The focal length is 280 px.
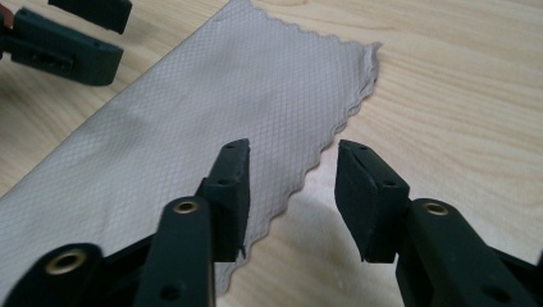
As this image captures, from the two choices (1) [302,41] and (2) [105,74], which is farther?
(1) [302,41]

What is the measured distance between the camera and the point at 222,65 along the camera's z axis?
0.585 ft

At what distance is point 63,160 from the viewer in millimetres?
154

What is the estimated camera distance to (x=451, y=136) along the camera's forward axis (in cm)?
13.5

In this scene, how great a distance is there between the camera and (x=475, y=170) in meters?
0.125

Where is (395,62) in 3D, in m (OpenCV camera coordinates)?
(0.073, -0.054, 0.163)

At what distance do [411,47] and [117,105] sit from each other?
0.599 ft

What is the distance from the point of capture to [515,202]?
11.6 cm

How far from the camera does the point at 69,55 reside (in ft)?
0.414

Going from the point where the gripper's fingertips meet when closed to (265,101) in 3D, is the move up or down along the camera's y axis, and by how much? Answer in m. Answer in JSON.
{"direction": "up", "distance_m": 0.036}

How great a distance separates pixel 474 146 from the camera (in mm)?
131

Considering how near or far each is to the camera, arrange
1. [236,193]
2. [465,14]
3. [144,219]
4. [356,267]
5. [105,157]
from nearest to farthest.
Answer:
[236,193]
[356,267]
[144,219]
[105,157]
[465,14]

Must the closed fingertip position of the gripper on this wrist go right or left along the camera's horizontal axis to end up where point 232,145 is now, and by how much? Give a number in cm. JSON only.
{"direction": "left", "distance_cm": 2.2}

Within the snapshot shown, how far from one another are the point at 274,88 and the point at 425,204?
0.116 metres

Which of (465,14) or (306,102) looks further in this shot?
(465,14)

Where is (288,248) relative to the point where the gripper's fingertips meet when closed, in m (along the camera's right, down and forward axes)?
(-0.001, 0.034, 0.005)

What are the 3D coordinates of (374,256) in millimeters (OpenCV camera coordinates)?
(26, 26, 71)

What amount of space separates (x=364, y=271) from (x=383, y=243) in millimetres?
49

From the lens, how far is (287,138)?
0.145 meters

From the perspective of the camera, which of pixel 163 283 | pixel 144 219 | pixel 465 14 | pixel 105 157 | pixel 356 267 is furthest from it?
pixel 465 14

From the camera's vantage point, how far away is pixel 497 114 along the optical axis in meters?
0.138

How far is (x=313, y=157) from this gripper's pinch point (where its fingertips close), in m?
0.028

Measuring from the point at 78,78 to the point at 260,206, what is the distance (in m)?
0.108

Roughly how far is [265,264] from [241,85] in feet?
0.339

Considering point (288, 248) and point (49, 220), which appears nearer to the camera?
point (288, 248)

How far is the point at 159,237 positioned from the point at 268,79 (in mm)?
126

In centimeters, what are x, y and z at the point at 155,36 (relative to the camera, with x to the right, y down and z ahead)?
(-8.5, -8.6, 20.3)
